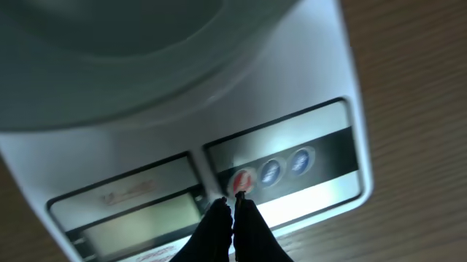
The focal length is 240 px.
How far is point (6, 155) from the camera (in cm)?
9.6
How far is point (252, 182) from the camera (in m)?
0.112
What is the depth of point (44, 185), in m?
0.100
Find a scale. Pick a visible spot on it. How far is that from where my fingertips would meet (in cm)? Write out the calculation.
Where the fingertips would meet: pixel (233, 214), depth ≈ 9.5 cm
Scale: pixel (120, 185), depth ≈ 10.4 cm
Ahead = object depth − fingertip depth = 10.4 − 9.5 = 0.9 cm
Right of the fingertips ≈ -4.9 cm
Down from the fingertips ≈ -1.0 cm
Distance = √(ahead² + right² + down²) = √(0.9² + (-4.9)² + (-1.0)²) = 5.1 cm
